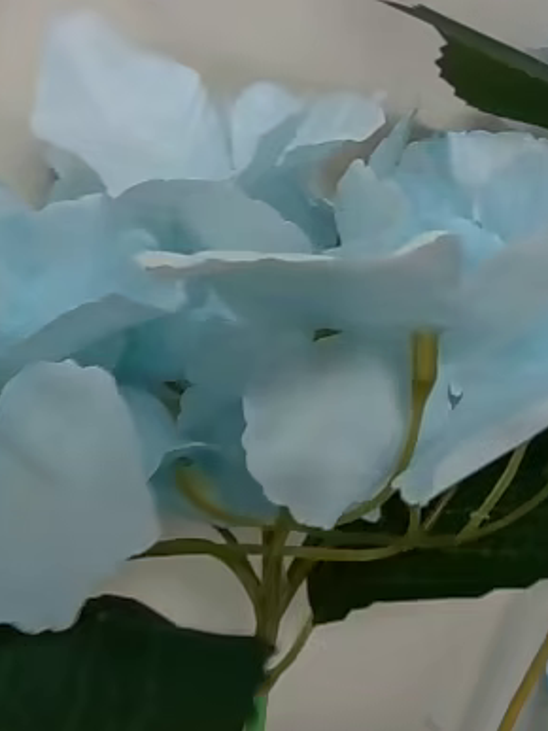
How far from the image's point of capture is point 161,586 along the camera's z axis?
0.174 meters

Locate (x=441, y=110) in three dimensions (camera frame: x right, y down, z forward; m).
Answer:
(0.041, -0.063, 0.192)

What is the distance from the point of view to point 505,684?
0.710ft

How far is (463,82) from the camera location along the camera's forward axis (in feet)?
0.613

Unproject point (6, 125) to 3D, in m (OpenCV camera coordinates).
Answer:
(-0.054, -0.048, 0.154)

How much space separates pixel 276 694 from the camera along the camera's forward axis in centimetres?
18.7

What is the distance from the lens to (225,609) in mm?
180

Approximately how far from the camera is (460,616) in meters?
0.207

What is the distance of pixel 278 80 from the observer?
17.5 cm

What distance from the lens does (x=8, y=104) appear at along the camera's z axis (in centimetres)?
15.4

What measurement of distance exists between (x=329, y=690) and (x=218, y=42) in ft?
0.533

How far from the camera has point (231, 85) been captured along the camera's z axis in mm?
171

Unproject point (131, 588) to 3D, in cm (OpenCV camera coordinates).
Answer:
(-3.4, 5.3, 17.1)

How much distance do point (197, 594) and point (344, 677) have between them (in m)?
0.051

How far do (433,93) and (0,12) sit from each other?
101 mm
